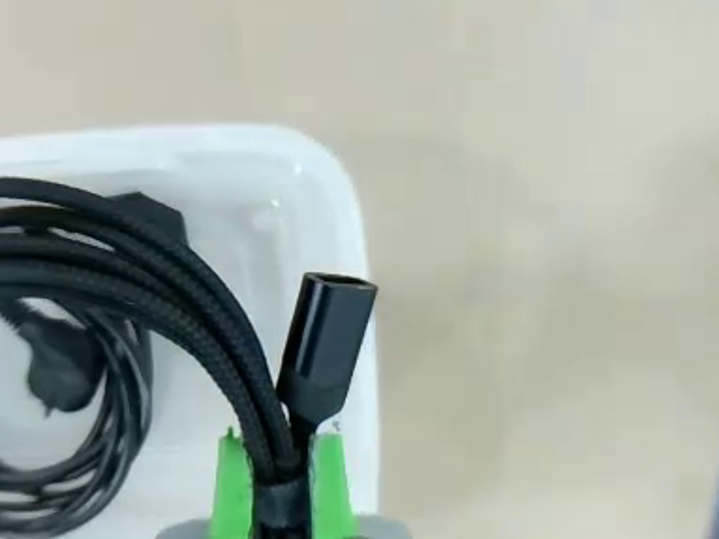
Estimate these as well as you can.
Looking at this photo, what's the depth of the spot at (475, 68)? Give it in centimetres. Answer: Roughly 35.9 cm.
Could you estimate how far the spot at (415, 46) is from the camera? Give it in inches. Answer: It's about 13.9 in away.
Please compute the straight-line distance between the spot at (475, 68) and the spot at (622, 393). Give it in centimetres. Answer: 21.0 cm or so.
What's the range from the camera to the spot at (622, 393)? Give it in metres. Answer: About 0.393 m.
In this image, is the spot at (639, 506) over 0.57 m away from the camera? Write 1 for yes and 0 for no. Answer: 0
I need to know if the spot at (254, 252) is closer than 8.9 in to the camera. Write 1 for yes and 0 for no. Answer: 0
